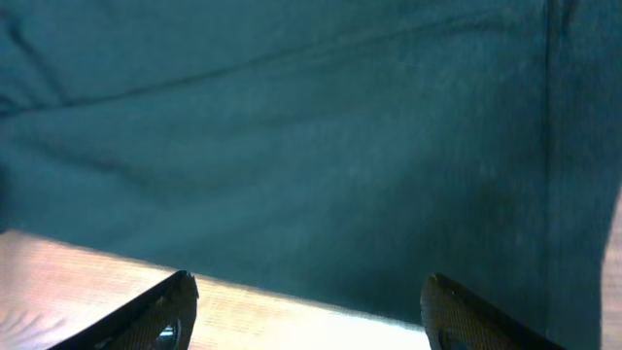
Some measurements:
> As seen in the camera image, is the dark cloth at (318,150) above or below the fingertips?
above
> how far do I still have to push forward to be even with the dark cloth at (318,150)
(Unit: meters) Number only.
0.103
